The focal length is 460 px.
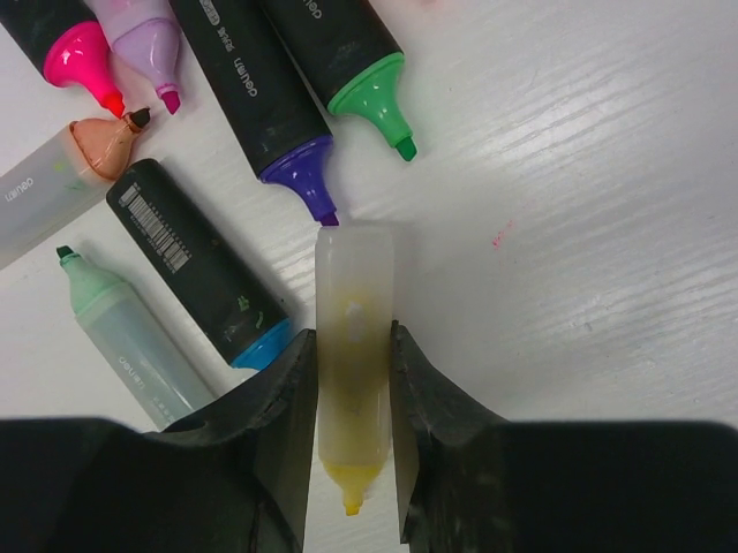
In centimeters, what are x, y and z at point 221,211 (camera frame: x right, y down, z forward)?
(-5.2, -2.4, 15.8)

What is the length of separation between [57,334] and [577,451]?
206mm

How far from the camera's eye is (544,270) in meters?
0.141

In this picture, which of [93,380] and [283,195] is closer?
[283,195]

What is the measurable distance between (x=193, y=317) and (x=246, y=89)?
0.077 metres

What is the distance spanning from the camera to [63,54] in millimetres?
145

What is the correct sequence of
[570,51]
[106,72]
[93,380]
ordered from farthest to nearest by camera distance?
[93,380], [106,72], [570,51]

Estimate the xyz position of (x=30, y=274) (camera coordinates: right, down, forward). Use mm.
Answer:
(-136, -2, 179)

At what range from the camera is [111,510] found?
0.034m

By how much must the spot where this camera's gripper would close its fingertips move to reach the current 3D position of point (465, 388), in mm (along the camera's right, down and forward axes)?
(37, 17, 3)

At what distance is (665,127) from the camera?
12.8 centimetres

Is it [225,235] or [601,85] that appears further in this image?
[225,235]

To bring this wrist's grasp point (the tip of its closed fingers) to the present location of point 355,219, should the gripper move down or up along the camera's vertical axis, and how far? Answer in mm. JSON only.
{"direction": "up", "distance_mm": 39}

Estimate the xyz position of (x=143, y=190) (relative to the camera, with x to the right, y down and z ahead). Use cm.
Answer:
(-7.6, -3.0, 15.1)

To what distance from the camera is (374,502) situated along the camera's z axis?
0.166m

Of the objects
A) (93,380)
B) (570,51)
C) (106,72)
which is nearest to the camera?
(570,51)

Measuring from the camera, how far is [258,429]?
0.227 ft

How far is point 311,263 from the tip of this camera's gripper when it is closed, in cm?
2.9

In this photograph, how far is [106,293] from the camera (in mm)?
164

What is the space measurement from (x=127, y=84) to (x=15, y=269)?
0.293ft

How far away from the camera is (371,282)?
0.134 metres

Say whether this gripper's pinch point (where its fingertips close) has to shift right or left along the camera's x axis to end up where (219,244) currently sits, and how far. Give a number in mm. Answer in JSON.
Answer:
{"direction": "left", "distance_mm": 45}

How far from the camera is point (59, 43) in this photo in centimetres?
14.4

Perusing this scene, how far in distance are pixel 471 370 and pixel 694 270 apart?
7.3 centimetres

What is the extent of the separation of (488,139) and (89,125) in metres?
0.131

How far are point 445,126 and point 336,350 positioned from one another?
0.076 m
